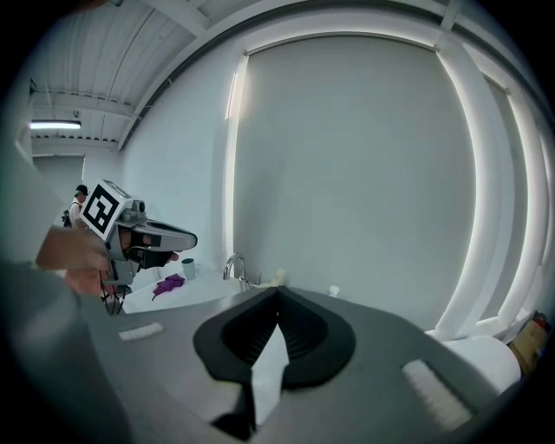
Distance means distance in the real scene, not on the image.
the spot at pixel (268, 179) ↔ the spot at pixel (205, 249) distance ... 54.2 centimetres
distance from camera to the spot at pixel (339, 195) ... 56.5 centimetres
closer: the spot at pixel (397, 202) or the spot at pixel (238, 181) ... The spot at pixel (397, 202)
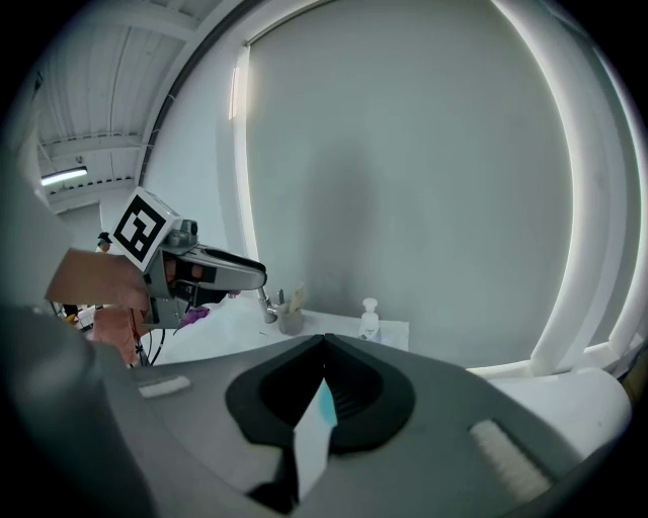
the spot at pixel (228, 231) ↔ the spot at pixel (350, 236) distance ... 55.8 centimetres
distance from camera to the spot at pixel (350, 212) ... 54.1 centimetres
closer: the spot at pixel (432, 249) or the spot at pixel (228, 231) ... The spot at pixel (432, 249)
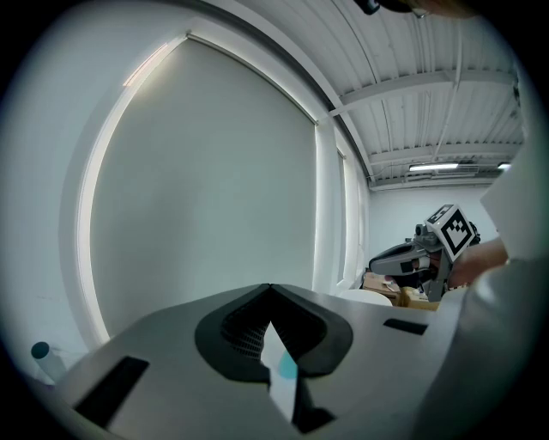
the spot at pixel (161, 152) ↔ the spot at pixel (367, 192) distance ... 352.4 centimetres
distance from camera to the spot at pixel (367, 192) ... 265.4 centimetres
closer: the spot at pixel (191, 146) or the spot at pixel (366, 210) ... The spot at pixel (191, 146)
